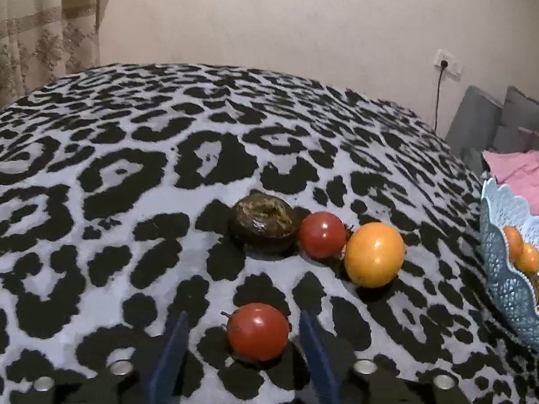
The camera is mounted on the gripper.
<question>Between the red round fruit at (258, 331) and the orange fruit at (374, 255), which has the smaller pixel column number, counting from the image's left edge: the orange fruit at (374, 255) or the red round fruit at (258, 331)?
1) the orange fruit 2) the red round fruit</question>
<answer>2) the red round fruit</answer>
<question>In the camera's view, which way would the red round fruit at (258, 331) need to slide to line up with the orange fruit at (374, 255): right or left?
1) left 2) right</question>
<answer>2) right</answer>
